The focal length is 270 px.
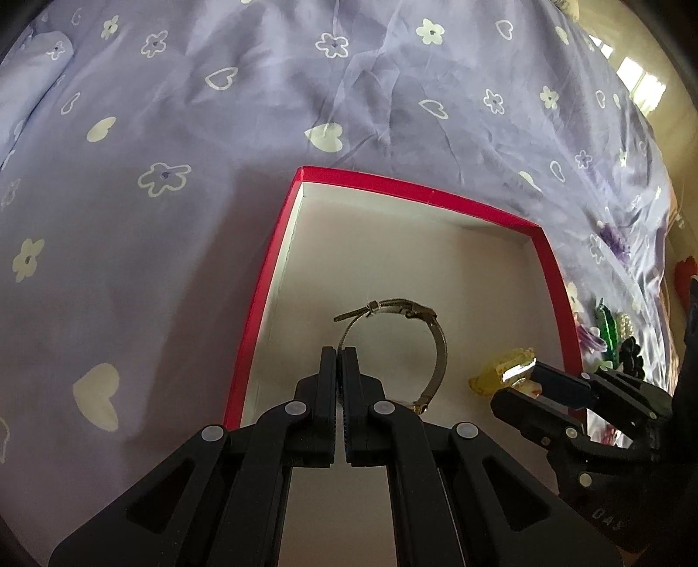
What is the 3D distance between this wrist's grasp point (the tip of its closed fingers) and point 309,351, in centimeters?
1.6

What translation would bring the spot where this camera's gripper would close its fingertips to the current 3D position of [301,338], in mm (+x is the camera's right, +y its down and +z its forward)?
(-18, -8, 10)

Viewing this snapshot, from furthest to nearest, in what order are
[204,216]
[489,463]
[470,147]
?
[470,147], [204,216], [489,463]

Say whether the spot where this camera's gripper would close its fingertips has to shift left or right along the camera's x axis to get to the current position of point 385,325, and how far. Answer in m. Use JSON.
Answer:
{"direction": "right", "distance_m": 0.028}

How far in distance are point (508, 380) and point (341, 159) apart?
8.14 inches

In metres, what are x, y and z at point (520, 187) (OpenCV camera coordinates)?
(0.203, -0.110, 0.232)

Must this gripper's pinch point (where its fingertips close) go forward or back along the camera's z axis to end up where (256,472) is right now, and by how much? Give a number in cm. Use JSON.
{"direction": "back", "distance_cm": 7.9}

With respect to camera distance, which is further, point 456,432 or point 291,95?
point 291,95

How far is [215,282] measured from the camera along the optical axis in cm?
13.9

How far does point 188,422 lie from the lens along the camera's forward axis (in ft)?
0.34

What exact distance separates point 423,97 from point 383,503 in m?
0.38

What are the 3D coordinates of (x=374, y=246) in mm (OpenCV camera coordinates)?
(25, -27, 176)

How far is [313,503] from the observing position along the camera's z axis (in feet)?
0.33

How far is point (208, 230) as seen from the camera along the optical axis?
0.15 metres

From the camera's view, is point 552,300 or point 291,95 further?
point 291,95

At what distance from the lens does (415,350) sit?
146 millimetres

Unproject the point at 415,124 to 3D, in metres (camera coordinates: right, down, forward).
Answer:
(0.082, -0.169, 0.236)

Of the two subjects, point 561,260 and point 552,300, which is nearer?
point 552,300

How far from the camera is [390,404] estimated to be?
80mm

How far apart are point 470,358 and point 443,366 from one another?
35 millimetres

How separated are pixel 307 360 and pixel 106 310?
122 mm

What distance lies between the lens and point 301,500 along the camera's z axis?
0.326 ft

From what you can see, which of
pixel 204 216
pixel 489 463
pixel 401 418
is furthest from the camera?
pixel 204 216

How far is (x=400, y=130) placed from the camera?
9.19 inches

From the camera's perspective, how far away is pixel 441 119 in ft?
0.80

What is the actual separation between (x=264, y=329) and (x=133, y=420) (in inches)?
3.45

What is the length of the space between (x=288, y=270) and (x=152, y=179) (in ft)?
0.42
